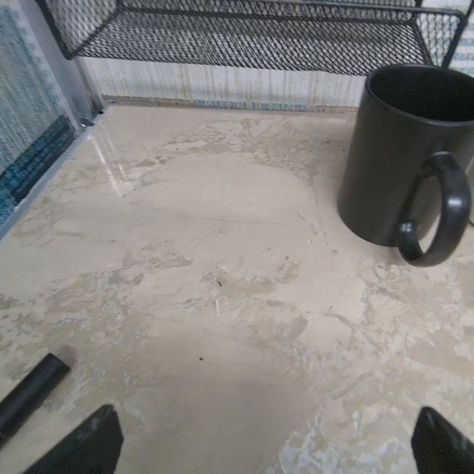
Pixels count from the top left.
Suppose the photo fades out column by column, beginning on the right. Is the black mug gone before the middle of the picture?
Answer:
Yes.
Would the black mug get closer to the centre if the camera's view shifted left?
Answer:
No.
